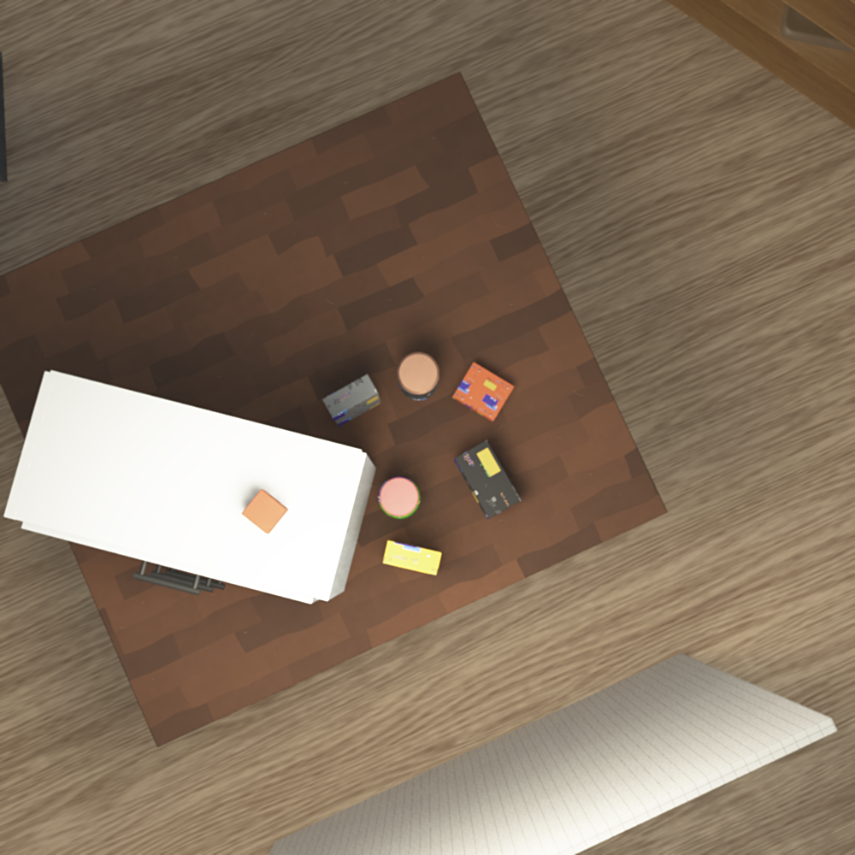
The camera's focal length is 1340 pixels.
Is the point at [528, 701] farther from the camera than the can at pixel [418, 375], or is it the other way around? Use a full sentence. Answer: Of the pair the point at [528, 701] and the can at pixel [418, 375], the one farther out is the point at [528, 701].
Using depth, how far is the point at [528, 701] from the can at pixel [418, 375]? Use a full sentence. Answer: A straight line from the point at [528, 701] to the can at pixel [418, 375] would be 108 centimeters long.
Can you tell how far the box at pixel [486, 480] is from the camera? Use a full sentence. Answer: Judging by eye, the box at pixel [486, 480] is 236 centimeters from the camera.
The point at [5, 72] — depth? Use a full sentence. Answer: The distance from the camera to the point at [5, 72] is 323 centimeters.
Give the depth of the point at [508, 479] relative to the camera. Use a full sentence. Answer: In camera coordinates, the point at [508, 479] has a depth of 236 centimeters.
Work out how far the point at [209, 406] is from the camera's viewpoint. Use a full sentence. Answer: The point at [209, 406] appears at a camera distance of 244 centimeters.
